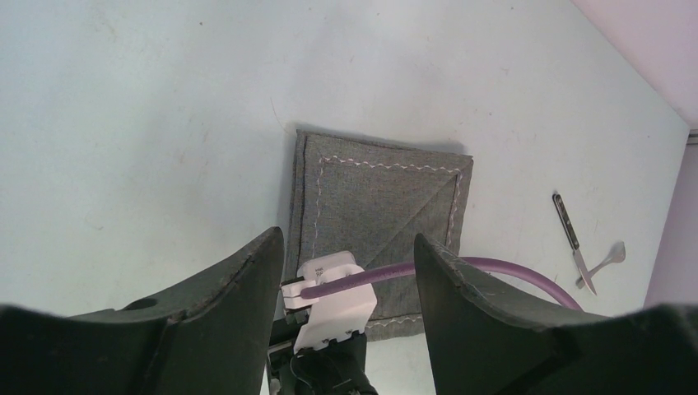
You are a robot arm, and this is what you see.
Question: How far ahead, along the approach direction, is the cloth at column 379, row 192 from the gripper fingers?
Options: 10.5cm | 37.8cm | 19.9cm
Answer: 19.9cm

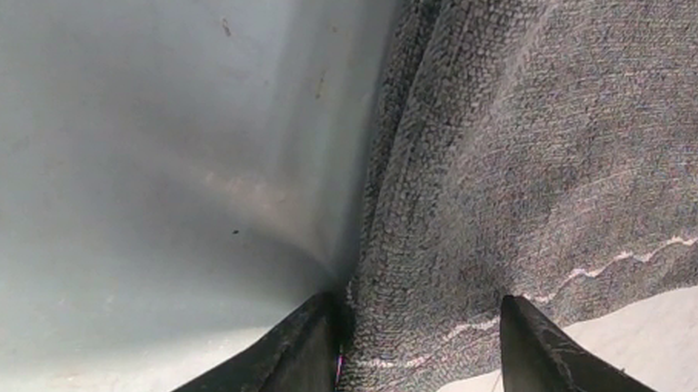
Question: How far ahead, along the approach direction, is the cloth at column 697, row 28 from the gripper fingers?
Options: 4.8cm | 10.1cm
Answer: 4.8cm

